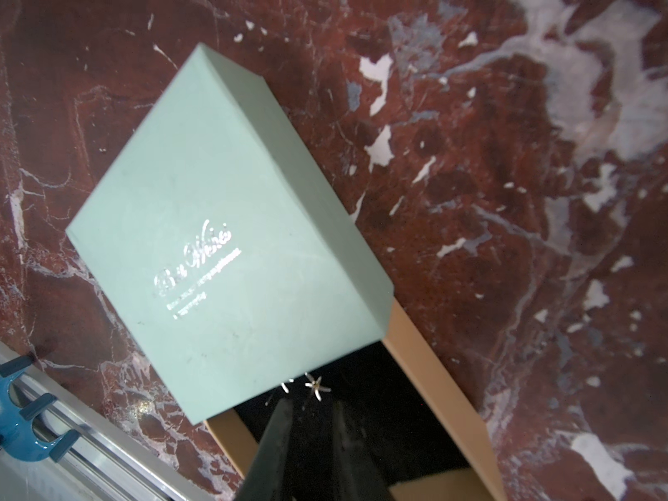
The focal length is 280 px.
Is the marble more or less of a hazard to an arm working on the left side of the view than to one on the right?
Less

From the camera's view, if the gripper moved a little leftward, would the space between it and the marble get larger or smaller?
Larger

